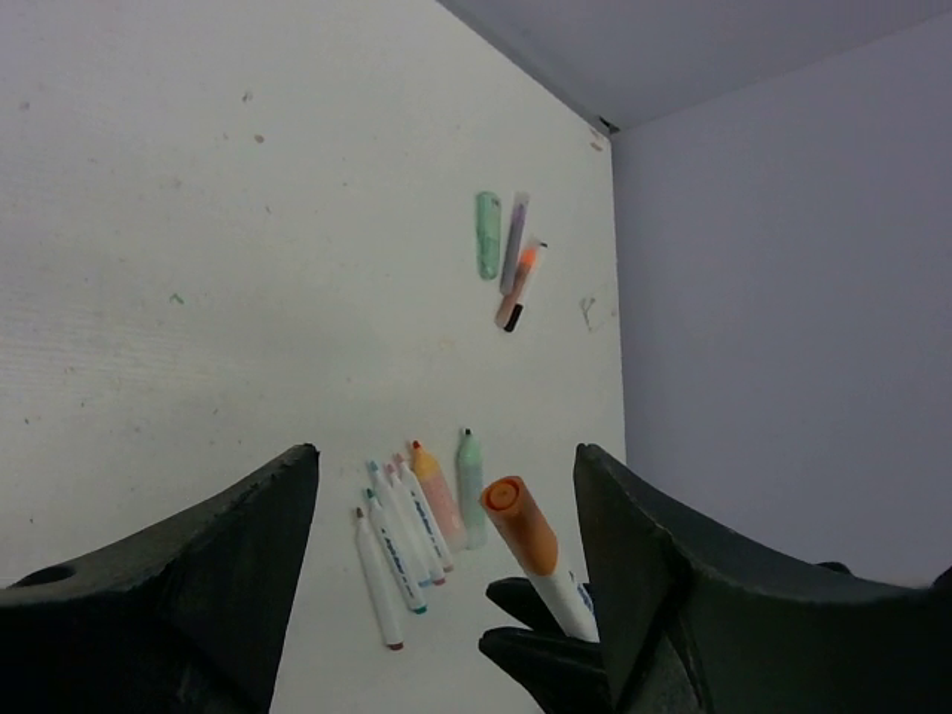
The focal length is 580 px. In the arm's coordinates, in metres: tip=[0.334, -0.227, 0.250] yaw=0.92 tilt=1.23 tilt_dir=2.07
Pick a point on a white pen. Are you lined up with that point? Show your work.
White pen: pixel (388, 618)
Where the gripper would land if lowered vertically: (116, 463)
Error right in the image ≈ 0.191 m
Error up in the image ≈ -0.109 m
Image right, in the arm's axes = (cos(yaw), sin(yaw)) = (cos(0.92), sin(0.92)) = (0.606, 0.796)
Image up, in the arm's axes = (-sin(yaw), cos(yaw)) = (-0.796, 0.606)
Move = error right × image right + error up × image up = 0.191 × (0.606, 0.796) + (-0.109) × (-0.796, 0.606) = (0.203, 0.086) m
New position = tip + move = (0.334, -0.227) + (0.203, 0.086) = (0.537, -0.141) m
Distance to move = √(0.203² + 0.086²) = 0.220 m
Lined up (within 0.02 m)? 0.220 ≥ 0.02, so no
